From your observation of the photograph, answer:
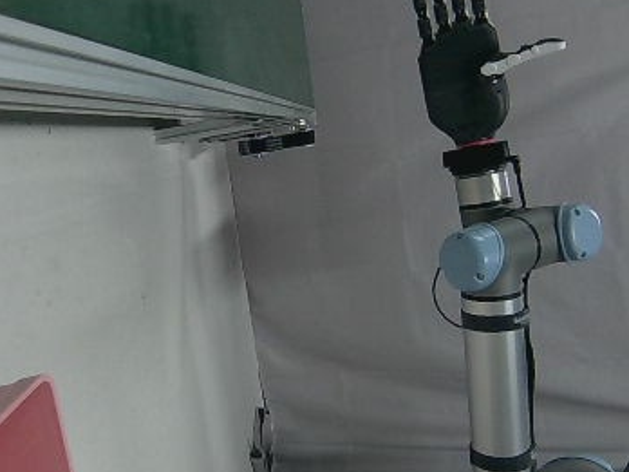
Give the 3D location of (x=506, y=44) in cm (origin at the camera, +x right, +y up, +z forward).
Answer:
(32.8, 32.8, 145.2)

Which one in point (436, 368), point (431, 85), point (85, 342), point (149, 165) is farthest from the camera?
point (436, 368)

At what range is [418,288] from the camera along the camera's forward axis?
5.000 ft

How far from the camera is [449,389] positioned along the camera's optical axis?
1555 millimetres

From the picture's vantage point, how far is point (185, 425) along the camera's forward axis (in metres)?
1.051

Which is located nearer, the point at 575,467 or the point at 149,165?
the point at 149,165

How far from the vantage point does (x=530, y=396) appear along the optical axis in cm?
107.1

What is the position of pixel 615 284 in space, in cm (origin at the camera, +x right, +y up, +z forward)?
(52.4, -8.5, 149.5)

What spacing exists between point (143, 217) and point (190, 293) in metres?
0.203

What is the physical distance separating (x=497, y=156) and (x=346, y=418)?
679 millimetres

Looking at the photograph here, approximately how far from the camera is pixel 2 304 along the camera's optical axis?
0.617 metres

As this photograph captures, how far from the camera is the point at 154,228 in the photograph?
1024 millimetres

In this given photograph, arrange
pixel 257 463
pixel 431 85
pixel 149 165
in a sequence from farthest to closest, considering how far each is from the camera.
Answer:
pixel 257 463 > pixel 431 85 > pixel 149 165

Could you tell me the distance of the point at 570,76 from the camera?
1.451 m

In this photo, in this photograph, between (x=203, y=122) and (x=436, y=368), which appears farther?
(x=436, y=368)

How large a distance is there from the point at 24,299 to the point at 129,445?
255 millimetres

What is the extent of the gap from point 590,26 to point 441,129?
47.4cm

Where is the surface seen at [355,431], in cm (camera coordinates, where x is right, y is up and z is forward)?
(7.5, -36.7, 157.7)

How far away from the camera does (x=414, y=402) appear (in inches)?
61.52

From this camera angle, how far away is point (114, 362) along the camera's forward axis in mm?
834

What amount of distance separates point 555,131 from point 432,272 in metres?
0.322

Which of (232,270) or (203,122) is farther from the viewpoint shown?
(232,270)

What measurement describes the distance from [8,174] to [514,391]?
676mm
